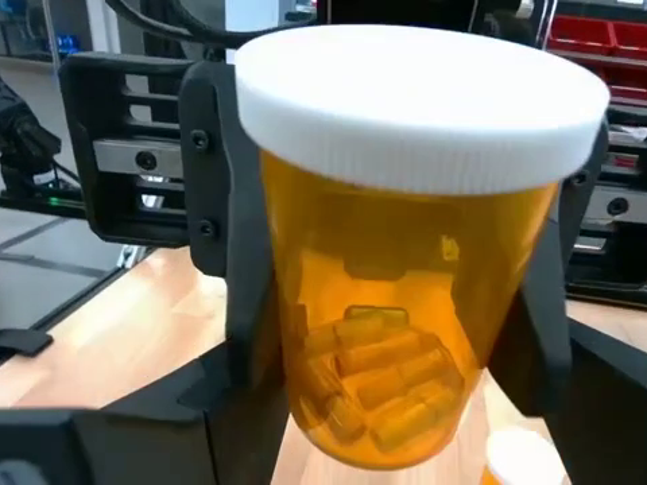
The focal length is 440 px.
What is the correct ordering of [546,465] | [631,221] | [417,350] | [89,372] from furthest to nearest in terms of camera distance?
[89,372]
[546,465]
[631,221]
[417,350]

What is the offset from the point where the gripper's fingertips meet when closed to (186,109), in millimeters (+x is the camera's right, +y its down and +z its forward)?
(-55, -52, 5)

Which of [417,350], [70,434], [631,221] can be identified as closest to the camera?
[70,434]

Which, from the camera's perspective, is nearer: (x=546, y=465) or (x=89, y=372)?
(x=546, y=465)

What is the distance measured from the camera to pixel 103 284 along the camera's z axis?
0.524 metres

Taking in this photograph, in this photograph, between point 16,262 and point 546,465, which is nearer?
point 546,465

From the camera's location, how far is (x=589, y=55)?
135.05 inches

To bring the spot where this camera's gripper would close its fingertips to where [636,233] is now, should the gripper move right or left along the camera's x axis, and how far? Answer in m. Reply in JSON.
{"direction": "right", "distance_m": 0.078}

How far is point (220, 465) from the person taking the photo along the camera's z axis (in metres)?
0.063

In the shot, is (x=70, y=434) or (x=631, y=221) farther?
(x=631, y=221)

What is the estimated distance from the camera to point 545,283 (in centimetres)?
6.8

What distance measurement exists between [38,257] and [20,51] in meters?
3.197

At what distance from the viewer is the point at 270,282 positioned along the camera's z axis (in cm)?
6.9

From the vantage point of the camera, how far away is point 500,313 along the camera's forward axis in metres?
0.065

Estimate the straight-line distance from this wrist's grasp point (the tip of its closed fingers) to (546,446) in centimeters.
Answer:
21.5

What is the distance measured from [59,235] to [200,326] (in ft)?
8.302

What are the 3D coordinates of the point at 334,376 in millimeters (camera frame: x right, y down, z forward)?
(2, 22, 71)

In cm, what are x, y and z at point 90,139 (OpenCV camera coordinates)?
(-6.6, -3.0, 13.1)

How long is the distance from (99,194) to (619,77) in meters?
4.408

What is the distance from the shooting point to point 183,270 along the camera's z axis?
56.2cm

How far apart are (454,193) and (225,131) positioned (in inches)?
2.81

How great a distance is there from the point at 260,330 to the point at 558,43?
14.065 feet

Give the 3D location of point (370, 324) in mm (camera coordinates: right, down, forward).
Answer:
(7, 12, 63)

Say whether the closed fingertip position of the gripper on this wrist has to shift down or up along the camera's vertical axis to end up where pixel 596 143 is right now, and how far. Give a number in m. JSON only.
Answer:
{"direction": "up", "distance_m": 0.044}

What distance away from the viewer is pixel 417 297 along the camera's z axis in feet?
0.194

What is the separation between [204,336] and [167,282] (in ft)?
0.388

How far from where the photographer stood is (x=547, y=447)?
0.832ft
